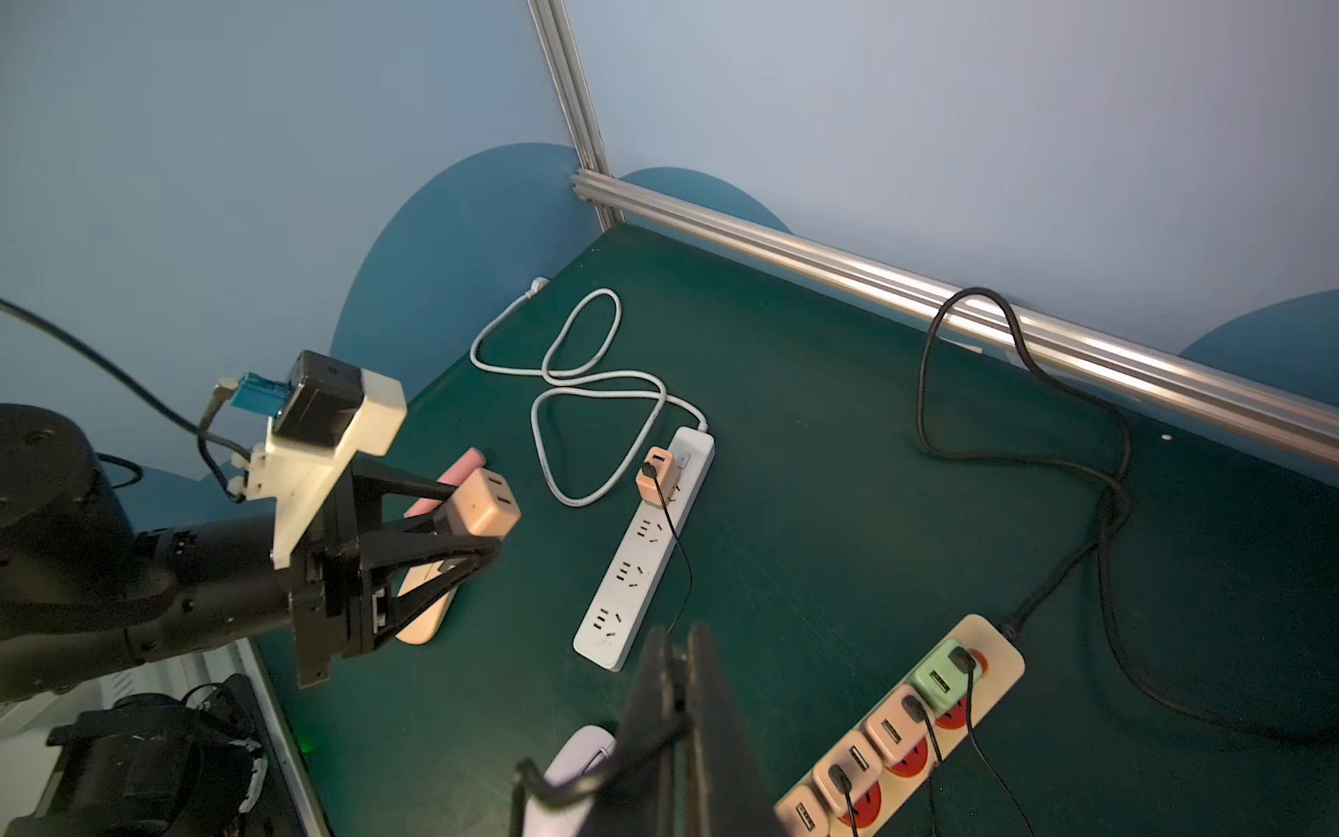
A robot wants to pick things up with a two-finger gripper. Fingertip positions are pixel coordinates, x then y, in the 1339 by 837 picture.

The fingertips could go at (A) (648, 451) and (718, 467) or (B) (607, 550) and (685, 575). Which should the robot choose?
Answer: B

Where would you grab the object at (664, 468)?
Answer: [[621, 529], [686, 560]]

